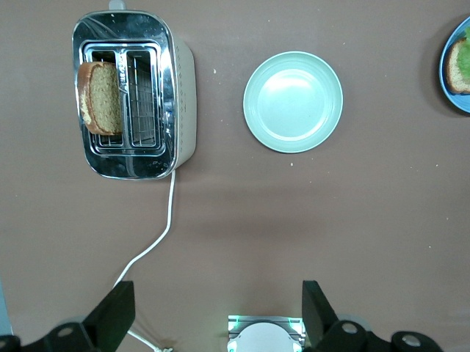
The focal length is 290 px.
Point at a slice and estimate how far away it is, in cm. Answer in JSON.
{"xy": [98, 88], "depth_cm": 40.0}
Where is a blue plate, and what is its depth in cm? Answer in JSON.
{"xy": [459, 99], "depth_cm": 56.5}
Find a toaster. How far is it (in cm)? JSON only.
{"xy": [154, 61], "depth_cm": 41.0}
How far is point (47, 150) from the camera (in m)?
0.634
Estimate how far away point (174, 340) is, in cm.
73.8
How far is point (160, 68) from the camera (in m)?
0.413
